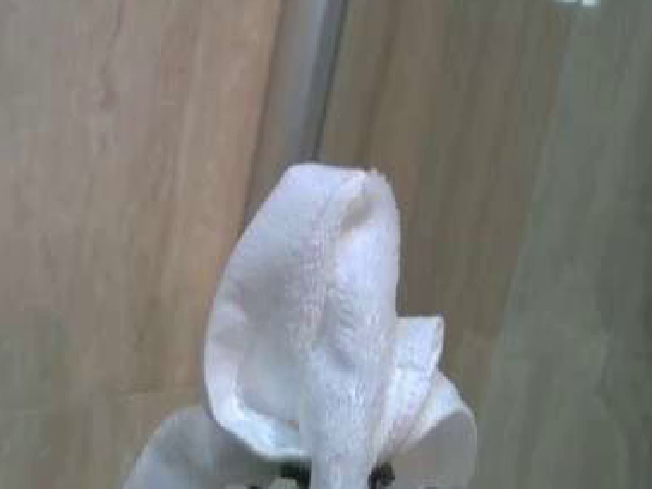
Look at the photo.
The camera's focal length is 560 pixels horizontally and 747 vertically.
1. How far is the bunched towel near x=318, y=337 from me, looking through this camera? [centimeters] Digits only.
17.0
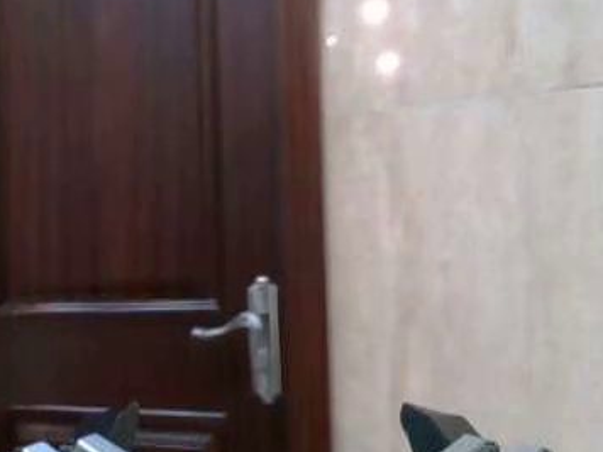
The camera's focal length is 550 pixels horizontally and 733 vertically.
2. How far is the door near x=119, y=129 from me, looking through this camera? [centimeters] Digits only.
92.7
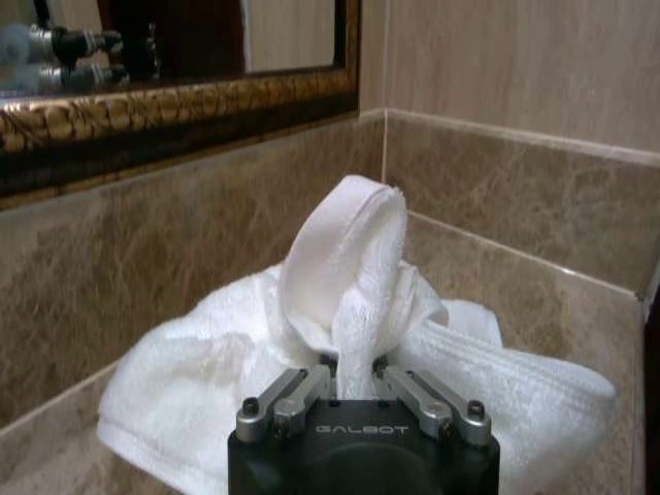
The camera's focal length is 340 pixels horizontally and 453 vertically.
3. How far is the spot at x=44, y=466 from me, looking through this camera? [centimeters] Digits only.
24.1
